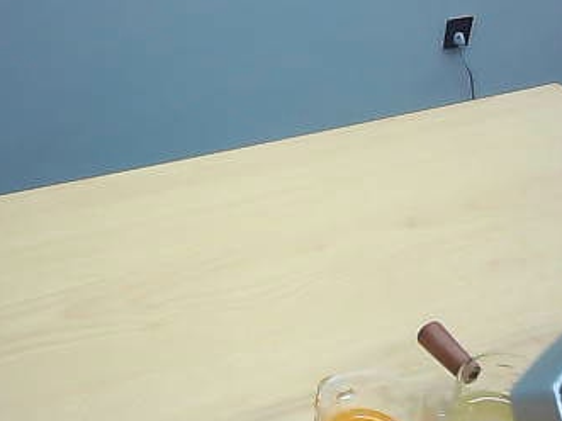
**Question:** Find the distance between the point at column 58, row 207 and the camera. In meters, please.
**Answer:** 0.694m.

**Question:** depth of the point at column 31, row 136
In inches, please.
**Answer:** 72.7in.

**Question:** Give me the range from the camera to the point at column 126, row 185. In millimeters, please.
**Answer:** 731mm.

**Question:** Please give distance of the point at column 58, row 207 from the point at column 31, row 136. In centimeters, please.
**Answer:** 122.9cm.

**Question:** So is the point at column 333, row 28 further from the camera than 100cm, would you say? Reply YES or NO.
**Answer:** YES.

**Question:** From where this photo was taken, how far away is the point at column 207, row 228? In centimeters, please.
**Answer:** 67.1cm.

